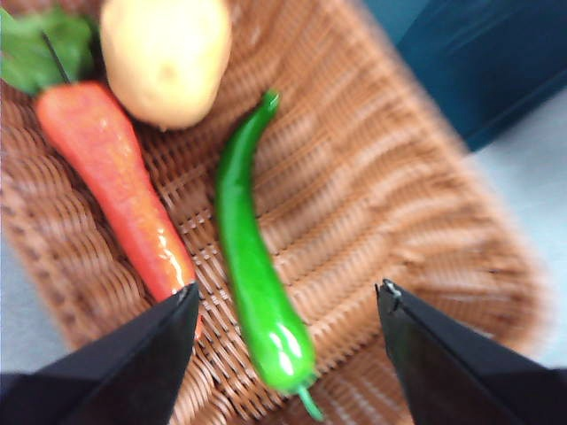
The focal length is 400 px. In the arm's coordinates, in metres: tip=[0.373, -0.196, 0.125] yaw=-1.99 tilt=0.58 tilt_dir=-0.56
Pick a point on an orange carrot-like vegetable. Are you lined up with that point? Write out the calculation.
Orange carrot-like vegetable: pixel (114, 177)
Going straight down, the gripper lands at: (278, 296)
Error right in the picture ~ -0.080 m
Error up in the picture ~ 0.057 m
Picture right, in the arm's axes = (cos(yaw), sin(yaw)) = (cos(-1.99), sin(-1.99)) = (-0.407, -0.913)
Picture up, in the arm's axes = (-sin(yaw), cos(yaw)) = (0.913, -0.407)
Move = error right * picture right + error up * picture up = -0.080 * (-0.407, -0.913) + 0.057 * (0.913, -0.407) = (0.085, 0.050) m
New position = tip + move = (0.373, -0.196) + (0.085, 0.050) = (0.458, -0.146) m
Length of the move = sqrt(0.085**2 + 0.050**2) = 0.099 m
Lined up (within 0.02 m)? 0.099 >= 0.02, so no
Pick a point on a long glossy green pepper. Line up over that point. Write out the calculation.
Long glossy green pepper: pixel (257, 265)
Going straight down, the gripper lands at: (278, 296)
Error right in the picture ~ -0.010 m
Error up in the picture ~ 0.015 m
Picture right, in the arm's axes = (cos(yaw), sin(yaw)) = (cos(-1.99), sin(-1.99)) = (-0.407, -0.913)
Picture up, in the arm's axes = (-sin(yaw), cos(yaw)) = (0.913, -0.407)
Move = error right * picture right + error up * picture up = -0.010 * (-0.407, -0.913) + 0.015 * (0.913, -0.407) = (0.018, 0.003) m
New position = tip + move = (0.373, -0.196) + (0.018, 0.003) = (0.391, -0.193) m
Length of the move = sqrt(0.018**2 + 0.003**2) = 0.018 m
Already lined up (within 0.02 m)? 0.018 < 0.02, so yes
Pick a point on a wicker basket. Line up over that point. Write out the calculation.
Wicker basket: pixel (398, 222)
Going straight down, the gripper lands at: (278, 296)
Error right in the picture ~ 0.076 m
Error up in the picture ~ 0.044 m
Picture right, in the arm's axes = (cos(yaw), sin(yaw)) = (cos(-1.99), sin(-1.99)) = (-0.407, -0.913)
Picture up, in the arm's axes = (-sin(yaw), cos(yaw)) = (0.913, -0.407)
Move = error right * picture right + error up * picture up = 0.076 * (-0.407, -0.913) + 0.044 * (0.913, -0.407) = (0.009, -0.087) m
New position = tip + move = (0.373, -0.196) + (0.009, -0.087) = (0.382, -0.283) m
Length of the move = sqrt(0.009**2 + (-0.087)**2) = 0.087 m
Already lined up (within 0.02 m)? 0.087 >= 0.02, so no
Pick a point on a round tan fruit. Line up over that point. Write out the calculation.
Round tan fruit: pixel (168, 57)
Going straight down, the gripper lands at: (278, 296)
Error right in the picture ~ -0.052 m
Error up in the picture ~ 0.110 m
Picture right, in the arm's axes = (cos(yaw), sin(yaw)) = (cos(-1.99), sin(-1.99)) = (-0.407, -0.913)
Picture up, in the arm's axes = (-sin(yaw), cos(yaw)) = (0.913, -0.407)
Move = error right * picture right + error up * picture up = -0.052 * (-0.407, -0.913) + 0.110 * (0.913, -0.407) = (0.122, 0.003) m
New position = tip + move = (0.373, -0.196) + (0.122, 0.003) = (0.495, -0.193) m
Length of the move = sqrt(0.122**2 + 0.003**2) = 0.122 m
Already lined up (within 0.02 m)? 0.122 >= 0.02, so no
